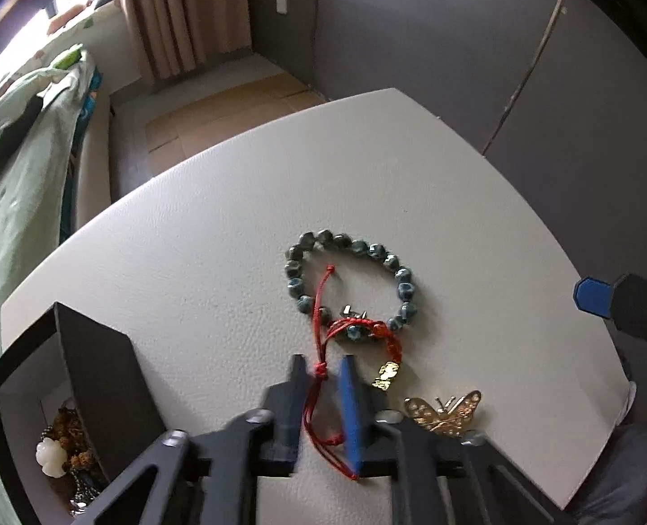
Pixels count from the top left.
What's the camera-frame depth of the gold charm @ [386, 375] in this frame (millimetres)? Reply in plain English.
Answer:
From the viewpoint of this photo, the gold charm @ [386, 375] is 112 millimetres away.
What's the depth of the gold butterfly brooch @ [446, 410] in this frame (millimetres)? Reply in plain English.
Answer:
From the viewpoint of this photo, the gold butterfly brooch @ [446, 410] is 107 millimetres away.
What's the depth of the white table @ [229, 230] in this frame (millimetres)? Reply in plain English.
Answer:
From the viewpoint of this photo, the white table @ [229, 230] is 149 millimetres away.
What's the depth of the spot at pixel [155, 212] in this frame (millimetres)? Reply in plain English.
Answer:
From the viewpoint of this photo, the spot at pixel [155, 212] is 154 millimetres away.
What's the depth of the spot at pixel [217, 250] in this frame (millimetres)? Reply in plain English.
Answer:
From the viewpoint of this photo, the spot at pixel [217, 250] is 143 millimetres away.
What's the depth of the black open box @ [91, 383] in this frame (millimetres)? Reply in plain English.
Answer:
From the viewpoint of this photo, the black open box @ [91, 383] is 66 millimetres away.
